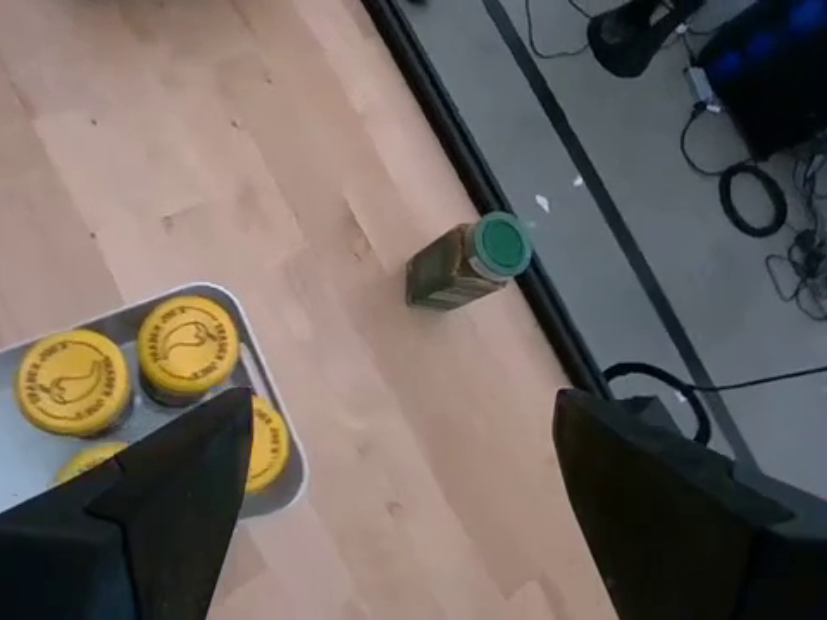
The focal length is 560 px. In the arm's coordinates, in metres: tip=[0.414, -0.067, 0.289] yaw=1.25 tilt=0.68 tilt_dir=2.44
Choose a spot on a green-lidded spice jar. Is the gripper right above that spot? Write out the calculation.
Green-lidded spice jar: pixel (469, 264)
Where the gripper would land: (241, 450)
Gap right in the image ≈ 0.132 m
Gap up in the image ≈ 0.120 m
Image right, in the arm's axes = (cos(yaw), sin(yaw)) = (cos(1.25), sin(1.25)) = (0.315, 0.949)
Image up, in the arm's axes = (-sin(yaw), cos(yaw)) = (-0.949, 0.315)
Move = gap right × image right + gap up × image up = 0.132 × (0.315, 0.949) + 0.120 × (-0.949, 0.315) = (-0.072, 0.163) m
Target = tip + move = (0.414, -0.067) + (-0.072, 0.163) = (0.342, 0.096) m
Distance to move = √((-0.072)² + 0.163²) = 0.178 m
Lined up (within 0.02 m)? 0.178 ≥ 0.02, so no
